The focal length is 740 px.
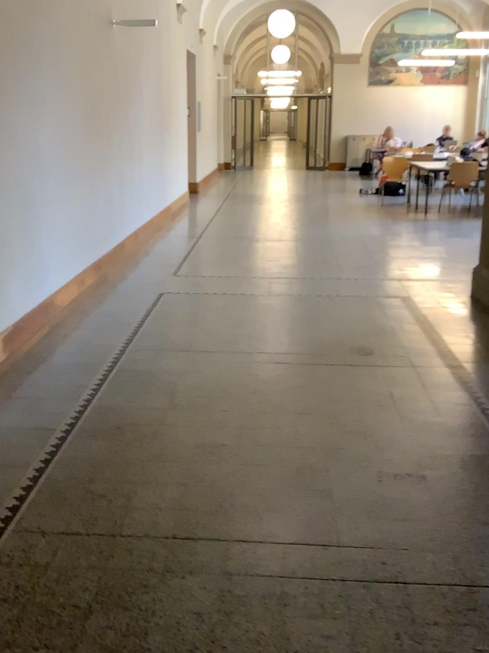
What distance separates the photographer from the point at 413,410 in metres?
3.97

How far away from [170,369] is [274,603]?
2.24 metres

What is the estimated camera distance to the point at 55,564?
8.36 feet

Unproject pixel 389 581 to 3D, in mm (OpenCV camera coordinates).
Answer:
(475, 835, 2509)

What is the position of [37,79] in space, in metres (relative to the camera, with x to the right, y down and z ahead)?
(-1.36, -1.62, 4.75)

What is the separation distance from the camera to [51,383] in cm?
426

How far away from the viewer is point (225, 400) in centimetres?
404

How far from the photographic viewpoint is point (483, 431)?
3.72 meters

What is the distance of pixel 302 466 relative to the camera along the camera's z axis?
130 inches

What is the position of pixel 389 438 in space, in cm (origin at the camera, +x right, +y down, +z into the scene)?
(69, 53, 361)

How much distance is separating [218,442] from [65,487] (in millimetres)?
785

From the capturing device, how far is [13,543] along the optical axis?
2.65m

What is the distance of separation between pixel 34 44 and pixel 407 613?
402 cm

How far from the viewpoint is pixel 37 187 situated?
15.8 feet

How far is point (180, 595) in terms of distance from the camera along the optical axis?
2417 millimetres
